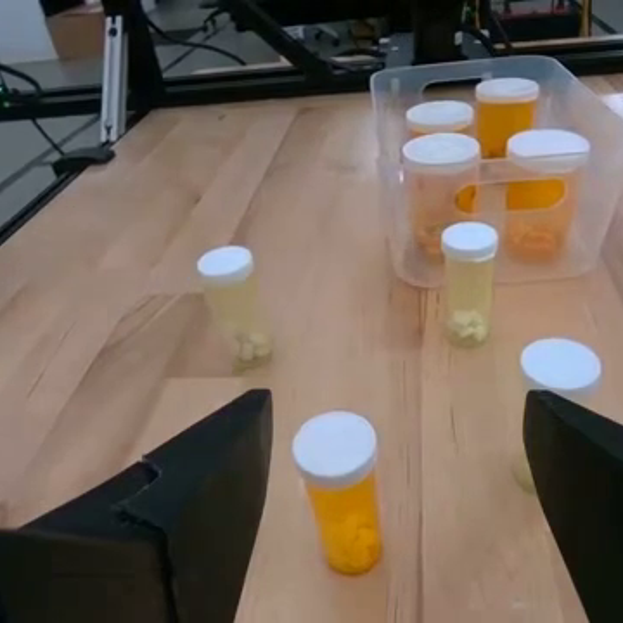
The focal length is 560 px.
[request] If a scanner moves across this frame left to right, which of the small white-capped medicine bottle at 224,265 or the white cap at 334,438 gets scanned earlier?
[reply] the small white-capped medicine bottle
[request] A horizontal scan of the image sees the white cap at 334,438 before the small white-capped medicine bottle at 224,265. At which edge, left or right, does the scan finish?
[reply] left
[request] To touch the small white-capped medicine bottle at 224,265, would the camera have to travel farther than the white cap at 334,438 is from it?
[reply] yes
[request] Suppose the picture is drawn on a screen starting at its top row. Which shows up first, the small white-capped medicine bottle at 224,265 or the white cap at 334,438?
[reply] the small white-capped medicine bottle
